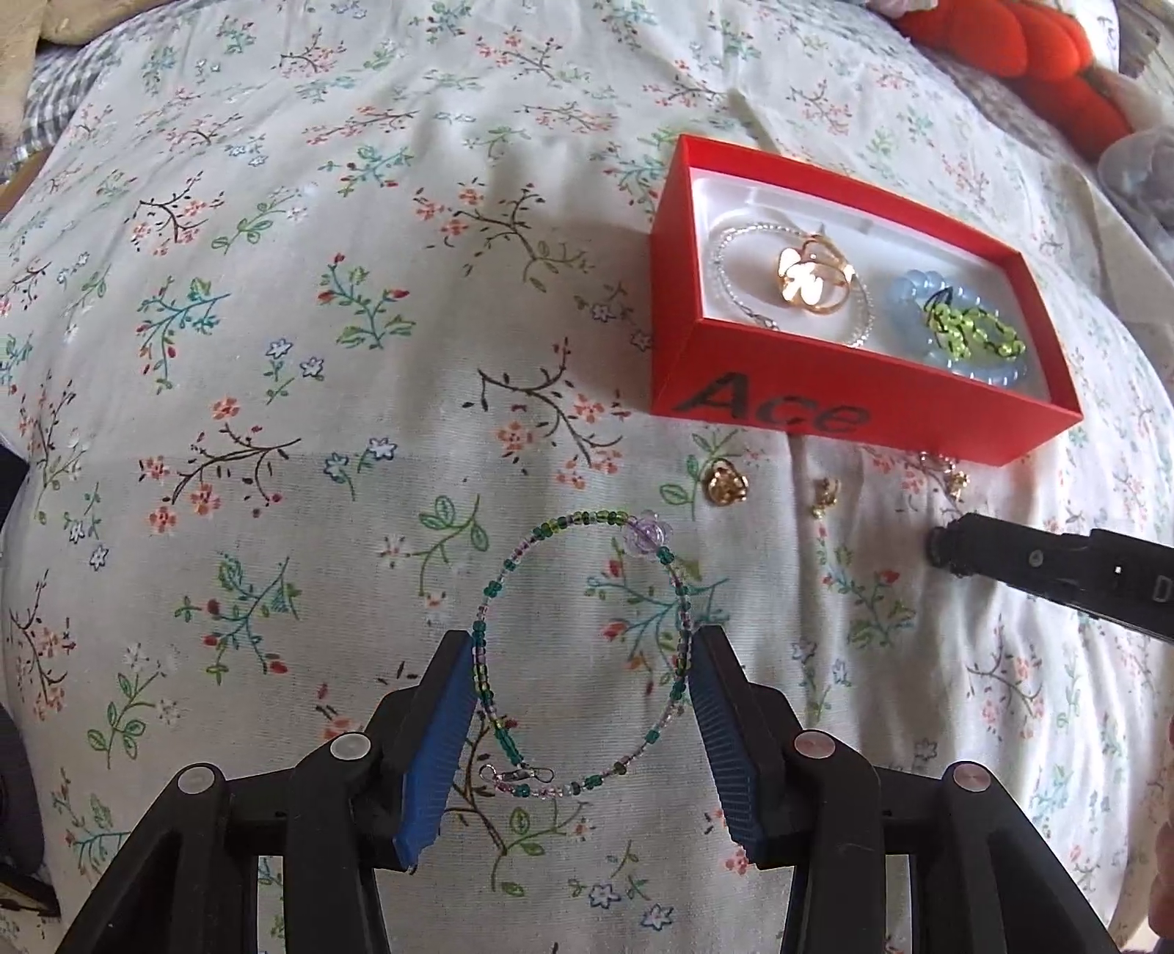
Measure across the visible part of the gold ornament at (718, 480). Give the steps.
Actual span ~ 1.7 cm
Endpoints: (706, 468), (739, 501)
Span in the image = sqrt((739 - 706)**2 + (501 - 468)**2) = 47 px
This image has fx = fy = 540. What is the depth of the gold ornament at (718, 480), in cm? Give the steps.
Depth = focal length * actual span / span in the image = 540 * 1.7 / 47 = 19.5 cm
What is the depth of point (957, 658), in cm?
16.7
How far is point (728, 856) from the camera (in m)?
0.135
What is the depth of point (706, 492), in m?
0.182
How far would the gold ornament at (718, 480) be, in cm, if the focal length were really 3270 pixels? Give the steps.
Depth = focal length * actual span / span in the image = 3270 * 1.7 / 47 = 118.3 cm
